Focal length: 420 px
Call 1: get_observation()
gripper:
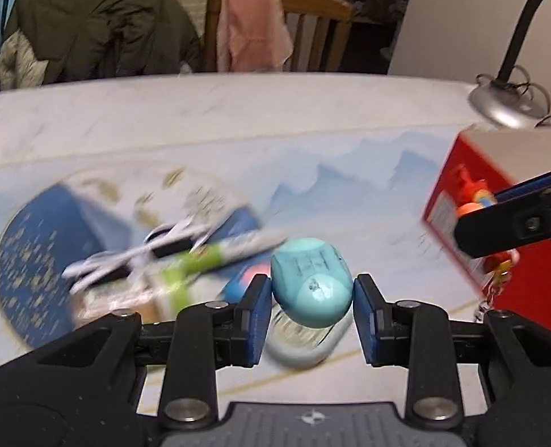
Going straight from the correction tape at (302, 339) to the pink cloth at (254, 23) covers 1023 millimeters.
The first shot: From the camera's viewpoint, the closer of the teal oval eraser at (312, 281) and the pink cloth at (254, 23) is the teal oval eraser.
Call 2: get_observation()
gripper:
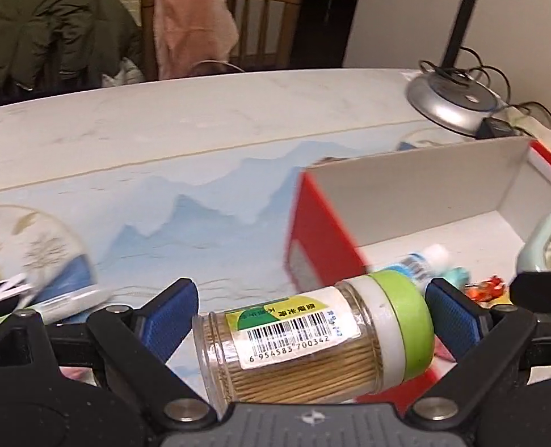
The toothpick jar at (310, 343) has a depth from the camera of 125 millimeters.
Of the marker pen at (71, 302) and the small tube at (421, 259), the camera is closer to the marker pen.
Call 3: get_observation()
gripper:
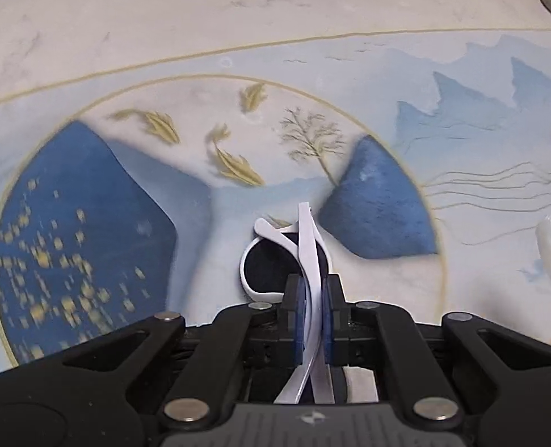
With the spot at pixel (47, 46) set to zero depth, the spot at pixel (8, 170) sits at -67 millimeters.
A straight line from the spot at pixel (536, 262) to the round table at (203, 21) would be 312 millimeters long.
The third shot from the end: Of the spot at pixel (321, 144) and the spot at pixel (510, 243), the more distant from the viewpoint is the spot at pixel (321, 144).
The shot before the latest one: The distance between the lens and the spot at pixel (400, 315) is 129 millimeters.
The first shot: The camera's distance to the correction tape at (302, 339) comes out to 290 millimeters.
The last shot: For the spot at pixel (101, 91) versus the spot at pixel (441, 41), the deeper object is the spot at pixel (441, 41).
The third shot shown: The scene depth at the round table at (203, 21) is 324 millimeters.
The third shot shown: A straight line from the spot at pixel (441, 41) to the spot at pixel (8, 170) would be 385 millimeters long.
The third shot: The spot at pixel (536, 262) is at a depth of 230 millimeters.
